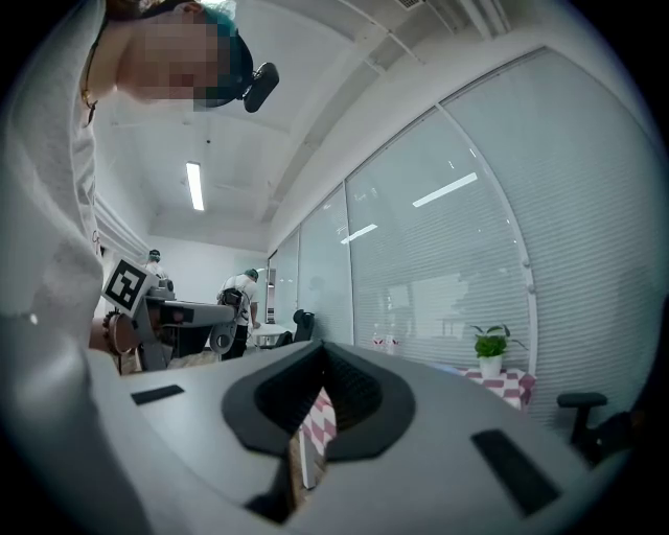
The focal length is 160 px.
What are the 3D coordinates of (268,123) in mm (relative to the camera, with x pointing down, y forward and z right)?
(-2014, 1710, -854)

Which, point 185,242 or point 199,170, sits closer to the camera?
point 199,170

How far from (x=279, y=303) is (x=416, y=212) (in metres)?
2.597

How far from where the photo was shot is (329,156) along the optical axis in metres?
1.863

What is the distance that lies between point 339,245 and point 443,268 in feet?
3.102

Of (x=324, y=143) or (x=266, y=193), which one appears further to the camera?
(x=266, y=193)

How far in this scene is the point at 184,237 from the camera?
9.368 ft

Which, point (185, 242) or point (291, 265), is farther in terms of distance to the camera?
point (185, 242)

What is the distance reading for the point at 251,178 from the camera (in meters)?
2.606

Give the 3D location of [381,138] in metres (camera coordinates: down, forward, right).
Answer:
(-1.131, 1.142, 0.471)

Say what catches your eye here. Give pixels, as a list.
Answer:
- checked cloth [317,413]

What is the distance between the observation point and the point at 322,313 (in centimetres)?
158.8

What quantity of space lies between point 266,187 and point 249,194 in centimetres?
44.9

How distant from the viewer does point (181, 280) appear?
269.0 cm

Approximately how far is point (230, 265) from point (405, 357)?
3.810m

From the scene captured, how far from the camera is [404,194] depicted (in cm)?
94.9

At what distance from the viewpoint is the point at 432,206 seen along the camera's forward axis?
2.575 feet

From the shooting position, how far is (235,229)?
3.596m
